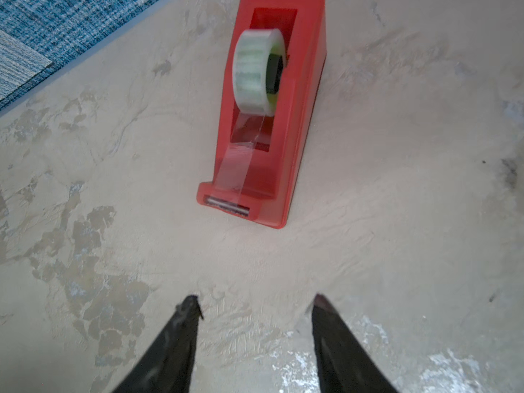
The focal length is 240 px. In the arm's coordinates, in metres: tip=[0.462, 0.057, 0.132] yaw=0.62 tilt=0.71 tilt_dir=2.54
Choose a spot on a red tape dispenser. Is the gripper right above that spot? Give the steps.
Red tape dispenser: at (277, 52)
Where the gripper would land: (294, 269)
Gap right in the image ≈ 0.002 m
Gap up in the image ≈ 0.135 m
Image right, in the arm's axes = (cos(yaw), sin(yaw)) = (cos(0.62), sin(0.62)) = (0.814, 0.581)
Image up, in the arm's axes = (-sin(yaw), cos(yaw)) = (-0.581, 0.814)
Move = gap right × image right + gap up × image up = 0.002 × (0.814, 0.581) + 0.135 × (-0.581, 0.814) = (-0.077, 0.111) m
Goal = tip + move = (0.462, 0.057) + (-0.077, 0.111) = (0.385, 0.168) m
Length of the move = √((-0.077)² + 0.111²) = 0.135 m
Lined up (within 0.02 m)? 0.135 ≥ 0.02, so no
